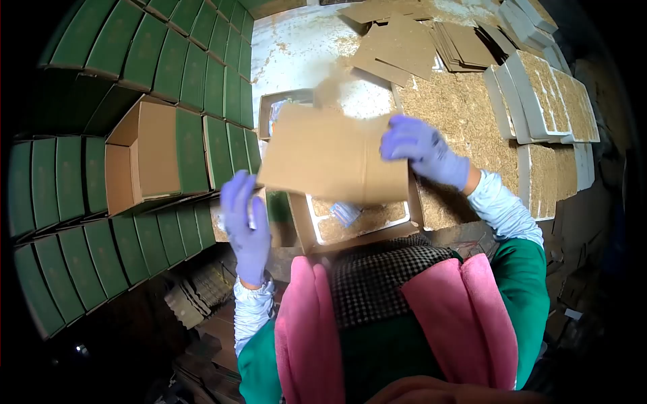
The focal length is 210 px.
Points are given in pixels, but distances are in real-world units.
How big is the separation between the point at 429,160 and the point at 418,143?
0.030m

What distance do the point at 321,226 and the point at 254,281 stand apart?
22.0cm

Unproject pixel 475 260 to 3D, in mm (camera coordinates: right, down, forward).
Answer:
(200, 86, 210)

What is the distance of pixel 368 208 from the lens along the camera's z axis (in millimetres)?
497

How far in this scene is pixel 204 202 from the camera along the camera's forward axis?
0.685 meters

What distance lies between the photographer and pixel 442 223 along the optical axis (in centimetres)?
52.7

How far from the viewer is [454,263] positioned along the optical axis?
238 millimetres

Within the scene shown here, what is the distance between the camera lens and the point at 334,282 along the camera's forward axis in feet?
0.960

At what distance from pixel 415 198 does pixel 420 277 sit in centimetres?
34.1

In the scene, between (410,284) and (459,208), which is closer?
(410,284)

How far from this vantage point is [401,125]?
299 mm

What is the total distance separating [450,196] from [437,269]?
1.232 ft

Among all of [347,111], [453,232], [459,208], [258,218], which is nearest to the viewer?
[258,218]

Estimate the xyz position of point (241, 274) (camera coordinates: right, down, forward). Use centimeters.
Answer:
(-14.0, 13.1, 30.9)

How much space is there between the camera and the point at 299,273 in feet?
0.935

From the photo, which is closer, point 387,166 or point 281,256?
point 387,166

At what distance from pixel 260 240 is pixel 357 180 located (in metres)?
0.174

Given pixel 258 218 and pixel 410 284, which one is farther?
pixel 258 218

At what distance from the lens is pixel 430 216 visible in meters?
0.532

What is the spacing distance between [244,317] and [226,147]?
0.414m

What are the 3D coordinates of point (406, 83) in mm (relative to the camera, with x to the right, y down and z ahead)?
(245, -335, 517)

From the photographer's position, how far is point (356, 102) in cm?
61.5

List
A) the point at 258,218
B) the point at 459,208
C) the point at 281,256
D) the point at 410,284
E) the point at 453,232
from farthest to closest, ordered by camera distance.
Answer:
the point at 281,256 > the point at 453,232 > the point at 459,208 > the point at 258,218 > the point at 410,284
